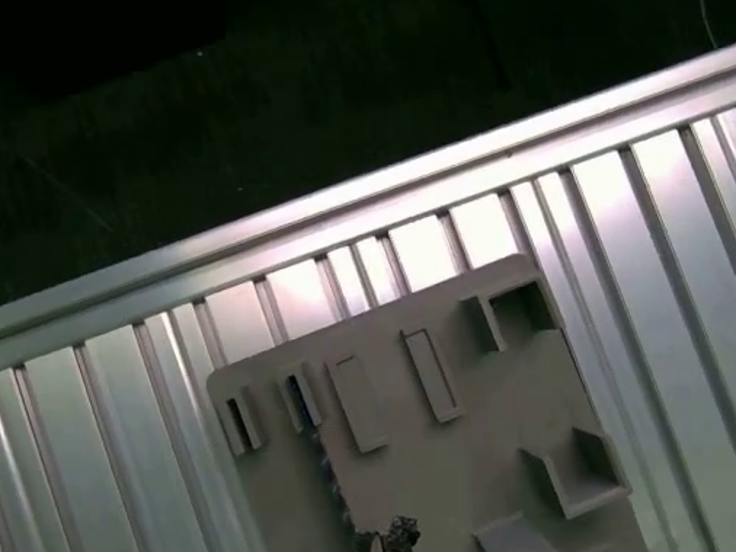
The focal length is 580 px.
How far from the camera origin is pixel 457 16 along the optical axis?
1.222 m

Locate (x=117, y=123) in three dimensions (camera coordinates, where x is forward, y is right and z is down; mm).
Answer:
(1173, -515, -313)

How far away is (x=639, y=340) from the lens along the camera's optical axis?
1.153 ft

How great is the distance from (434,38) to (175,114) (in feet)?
1.815

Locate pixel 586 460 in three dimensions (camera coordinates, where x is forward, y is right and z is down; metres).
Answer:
(0.329, 0.126, 0.106)

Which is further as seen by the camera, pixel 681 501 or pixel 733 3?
pixel 733 3

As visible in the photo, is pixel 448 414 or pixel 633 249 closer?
pixel 448 414

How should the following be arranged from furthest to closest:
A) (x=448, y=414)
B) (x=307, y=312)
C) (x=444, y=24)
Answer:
(x=444, y=24), (x=307, y=312), (x=448, y=414)

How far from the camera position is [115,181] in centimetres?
116.0

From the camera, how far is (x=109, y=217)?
3.775 ft

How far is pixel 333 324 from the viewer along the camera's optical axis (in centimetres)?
34.4

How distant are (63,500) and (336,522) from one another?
0.546ft

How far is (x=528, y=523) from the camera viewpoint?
31.7 cm

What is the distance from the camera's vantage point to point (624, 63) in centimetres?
122.3

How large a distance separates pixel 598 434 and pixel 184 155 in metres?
1.049

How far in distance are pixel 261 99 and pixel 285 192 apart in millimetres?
202

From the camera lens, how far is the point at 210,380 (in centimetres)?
33.6

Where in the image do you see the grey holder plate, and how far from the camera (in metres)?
(458, 450), 0.335 metres
